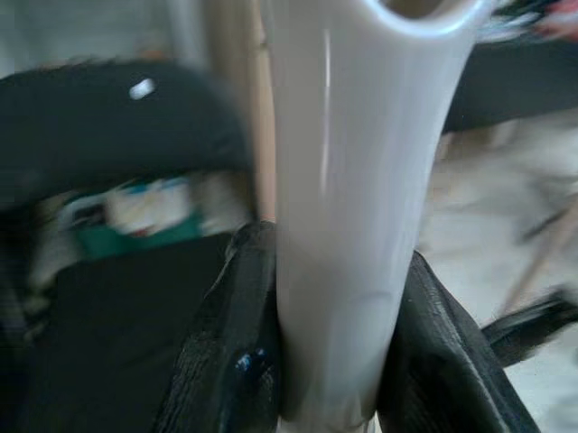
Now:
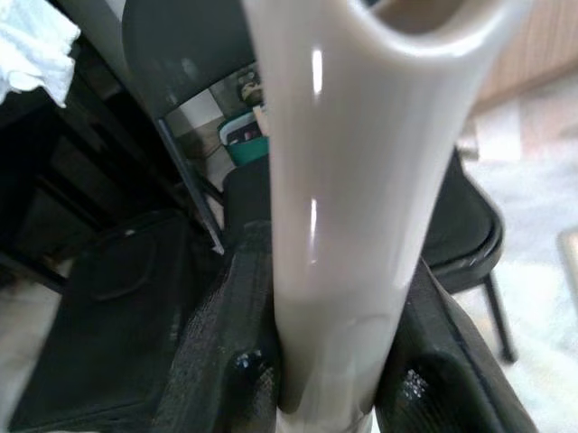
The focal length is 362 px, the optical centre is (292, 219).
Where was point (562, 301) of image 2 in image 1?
hidden
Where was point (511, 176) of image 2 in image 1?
hidden
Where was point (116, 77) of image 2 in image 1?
out of view
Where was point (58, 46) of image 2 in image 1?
out of view
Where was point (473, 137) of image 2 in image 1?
hidden
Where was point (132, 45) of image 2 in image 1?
out of view
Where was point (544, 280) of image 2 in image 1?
hidden
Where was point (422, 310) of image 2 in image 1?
on the gripper
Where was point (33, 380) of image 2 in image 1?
out of view
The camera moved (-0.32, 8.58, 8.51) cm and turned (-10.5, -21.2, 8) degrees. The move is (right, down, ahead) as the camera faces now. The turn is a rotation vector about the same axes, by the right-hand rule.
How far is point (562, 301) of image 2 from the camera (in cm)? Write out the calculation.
In image 1: hidden, so can't triangulate
Depth ≈ 74.8 cm
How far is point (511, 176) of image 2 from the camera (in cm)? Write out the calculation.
In image 1: hidden, so can't triangulate
Depth ≈ 95.2 cm
